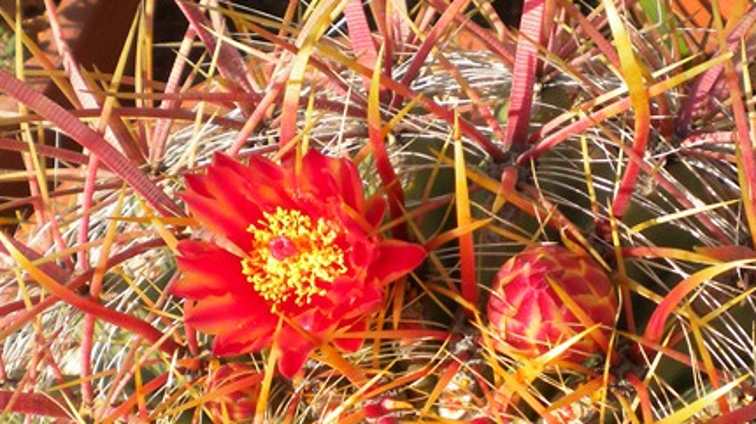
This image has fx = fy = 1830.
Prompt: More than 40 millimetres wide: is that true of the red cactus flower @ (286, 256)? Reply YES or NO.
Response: YES

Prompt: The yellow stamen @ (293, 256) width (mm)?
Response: 21 millimetres

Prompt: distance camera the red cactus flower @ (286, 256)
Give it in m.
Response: 0.397 metres

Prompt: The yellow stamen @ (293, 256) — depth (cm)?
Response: 39.7 centimetres

